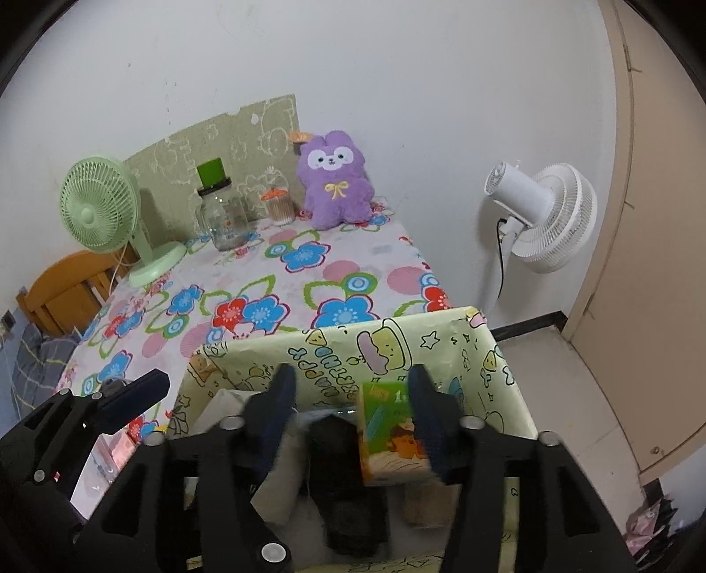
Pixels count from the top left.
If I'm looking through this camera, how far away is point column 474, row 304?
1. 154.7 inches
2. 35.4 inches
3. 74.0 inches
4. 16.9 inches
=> 2
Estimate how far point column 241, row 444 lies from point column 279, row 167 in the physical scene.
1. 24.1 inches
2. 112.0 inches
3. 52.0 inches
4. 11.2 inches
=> 1
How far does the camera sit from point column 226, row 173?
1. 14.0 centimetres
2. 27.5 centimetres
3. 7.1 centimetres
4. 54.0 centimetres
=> 4
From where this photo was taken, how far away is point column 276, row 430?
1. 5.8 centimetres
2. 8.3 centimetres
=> 2
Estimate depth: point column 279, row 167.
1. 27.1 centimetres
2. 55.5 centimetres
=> 2
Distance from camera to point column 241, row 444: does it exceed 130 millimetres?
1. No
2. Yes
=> 1
